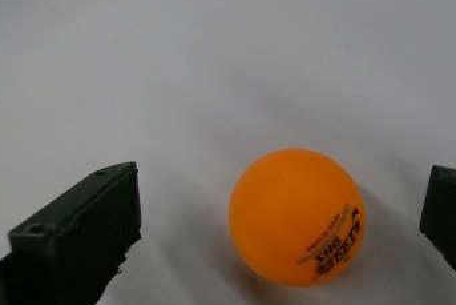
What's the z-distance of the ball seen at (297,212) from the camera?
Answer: That's 7.3cm.
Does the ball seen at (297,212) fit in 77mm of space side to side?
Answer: yes
